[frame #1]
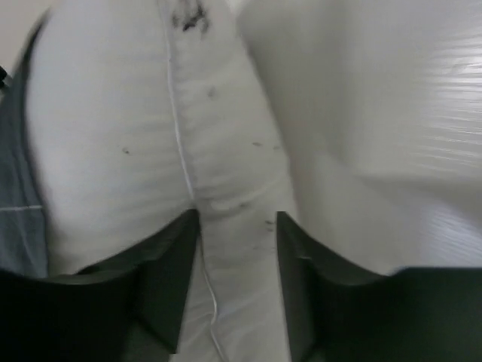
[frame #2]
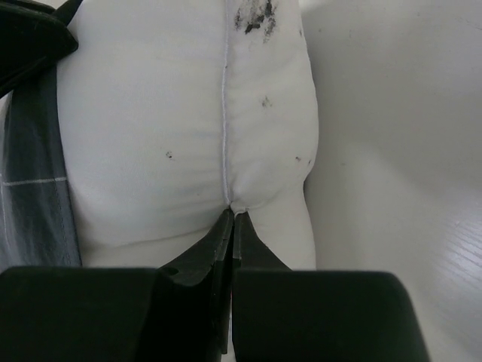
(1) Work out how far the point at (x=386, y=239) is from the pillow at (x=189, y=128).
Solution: 13.9cm
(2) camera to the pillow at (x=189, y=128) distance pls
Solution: 12.6cm
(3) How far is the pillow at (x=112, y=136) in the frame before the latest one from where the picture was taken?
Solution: 16.0cm
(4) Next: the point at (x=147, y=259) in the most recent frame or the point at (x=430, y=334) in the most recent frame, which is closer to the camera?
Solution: The point at (x=147, y=259) in the most recent frame
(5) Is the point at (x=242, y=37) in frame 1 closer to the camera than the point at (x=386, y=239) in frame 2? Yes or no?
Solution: No
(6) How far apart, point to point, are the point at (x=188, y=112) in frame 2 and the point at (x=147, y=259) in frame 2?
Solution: 7.2cm
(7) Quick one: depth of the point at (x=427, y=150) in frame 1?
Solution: 13.3cm
